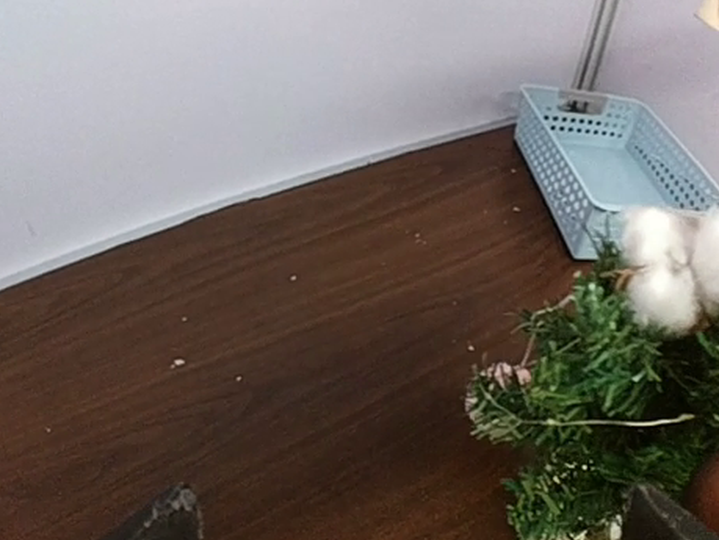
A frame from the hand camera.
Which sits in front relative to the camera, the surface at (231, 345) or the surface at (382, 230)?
surface at (231, 345)

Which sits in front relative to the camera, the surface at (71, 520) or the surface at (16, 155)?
surface at (71, 520)

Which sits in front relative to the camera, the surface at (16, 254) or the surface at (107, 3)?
surface at (107, 3)

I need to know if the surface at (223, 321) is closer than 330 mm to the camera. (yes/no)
no

